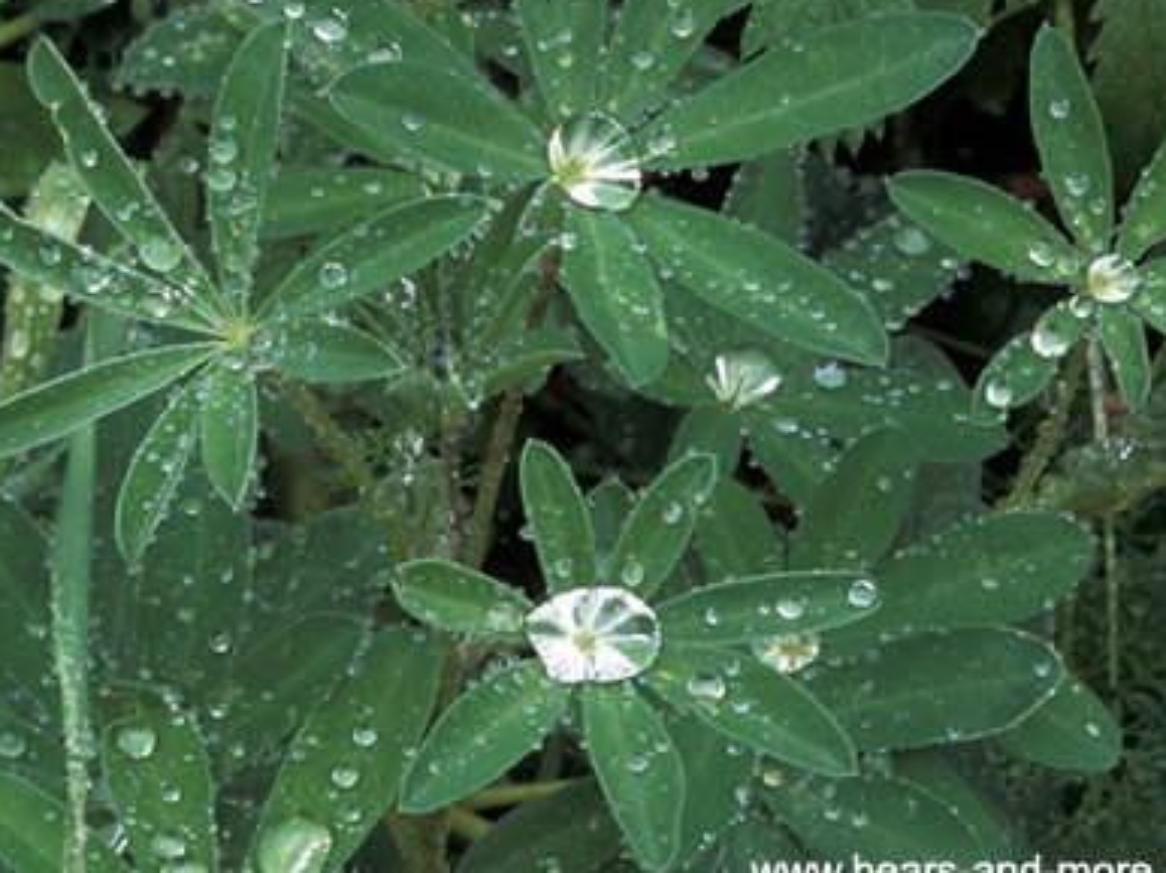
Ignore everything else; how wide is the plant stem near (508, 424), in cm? 0.3
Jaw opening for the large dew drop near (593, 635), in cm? 1.6
